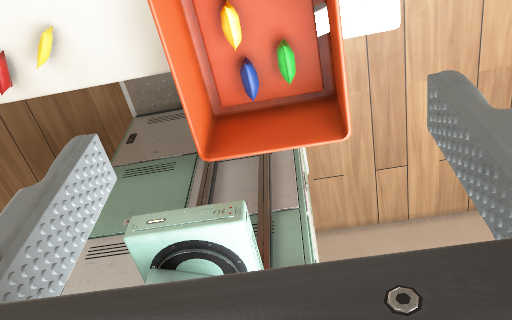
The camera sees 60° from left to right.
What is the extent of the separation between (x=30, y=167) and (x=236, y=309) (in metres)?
2.060

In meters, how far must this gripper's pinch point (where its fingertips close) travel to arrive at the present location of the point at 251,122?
0.690

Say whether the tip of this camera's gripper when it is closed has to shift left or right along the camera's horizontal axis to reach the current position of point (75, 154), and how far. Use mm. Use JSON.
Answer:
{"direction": "left", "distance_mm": 59}

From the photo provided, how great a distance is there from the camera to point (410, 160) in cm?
183.7

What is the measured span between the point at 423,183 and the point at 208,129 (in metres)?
1.346

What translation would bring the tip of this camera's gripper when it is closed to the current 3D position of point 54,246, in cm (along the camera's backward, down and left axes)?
(3.2, 3.4, 5.6)

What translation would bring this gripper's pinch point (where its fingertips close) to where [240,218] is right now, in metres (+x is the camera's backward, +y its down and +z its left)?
(-0.439, 0.088, 0.022)

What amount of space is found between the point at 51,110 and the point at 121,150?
57.9 centimetres

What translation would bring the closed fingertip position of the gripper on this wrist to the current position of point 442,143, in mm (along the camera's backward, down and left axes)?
(20, 5, -54)

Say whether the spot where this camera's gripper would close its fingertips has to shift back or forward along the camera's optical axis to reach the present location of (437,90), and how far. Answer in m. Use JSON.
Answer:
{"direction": "back", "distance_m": 0.021}

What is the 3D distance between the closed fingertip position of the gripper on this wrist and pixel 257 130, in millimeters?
659

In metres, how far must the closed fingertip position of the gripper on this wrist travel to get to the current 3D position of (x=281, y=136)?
0.626

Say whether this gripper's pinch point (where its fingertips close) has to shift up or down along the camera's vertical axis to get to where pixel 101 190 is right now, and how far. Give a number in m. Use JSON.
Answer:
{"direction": "down", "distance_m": 0.020}

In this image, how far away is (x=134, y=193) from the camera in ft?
3.718

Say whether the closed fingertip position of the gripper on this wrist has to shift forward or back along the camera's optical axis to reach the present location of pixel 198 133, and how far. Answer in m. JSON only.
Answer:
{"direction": "forward", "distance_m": 0.604}

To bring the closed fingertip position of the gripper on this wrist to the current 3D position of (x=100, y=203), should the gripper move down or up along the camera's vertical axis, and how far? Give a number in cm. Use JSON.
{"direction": "down", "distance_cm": 2.5}

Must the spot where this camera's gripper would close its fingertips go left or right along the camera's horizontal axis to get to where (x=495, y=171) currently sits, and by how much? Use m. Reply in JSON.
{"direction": "right", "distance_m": 0.051}

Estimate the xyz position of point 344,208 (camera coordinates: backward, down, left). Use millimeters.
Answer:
(-1983, 216, -394)

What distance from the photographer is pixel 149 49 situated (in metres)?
0.819

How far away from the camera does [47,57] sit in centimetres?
80.2
